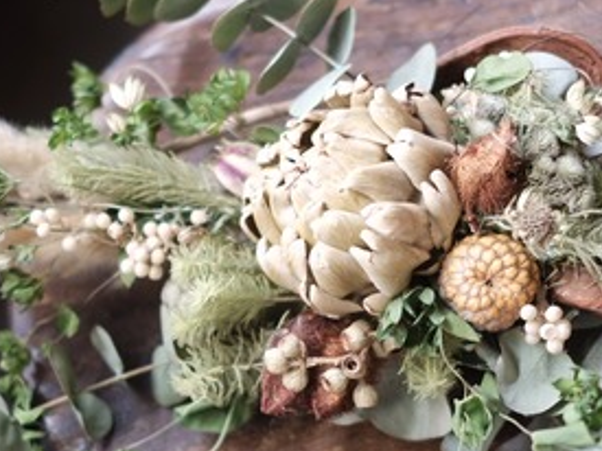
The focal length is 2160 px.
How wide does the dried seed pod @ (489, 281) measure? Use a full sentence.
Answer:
The dried seed pod @ (489, 281) measures 3.6 centimeters across.
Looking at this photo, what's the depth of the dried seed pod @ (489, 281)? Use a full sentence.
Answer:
The z-distance from the camera to the dried seed pod @ (489, 281) is 78.8 centimeters.
